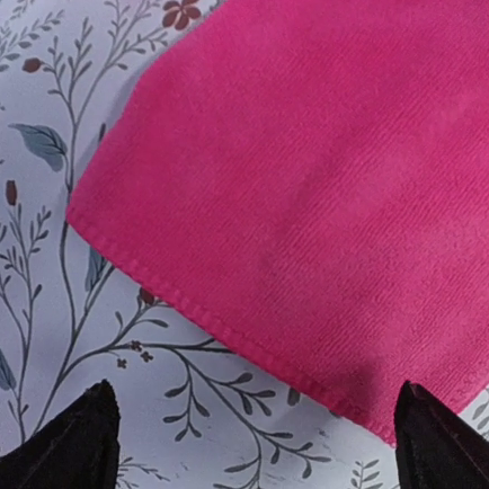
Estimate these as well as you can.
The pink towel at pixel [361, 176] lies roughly 7cm from the fingertips.
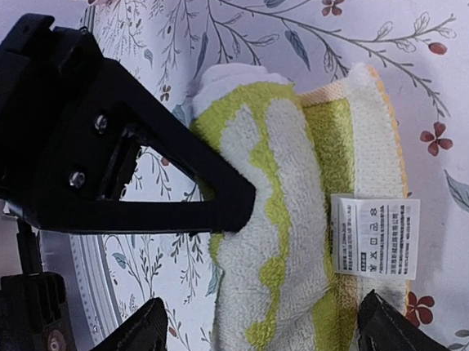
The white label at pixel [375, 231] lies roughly 5cm from the fingertips.
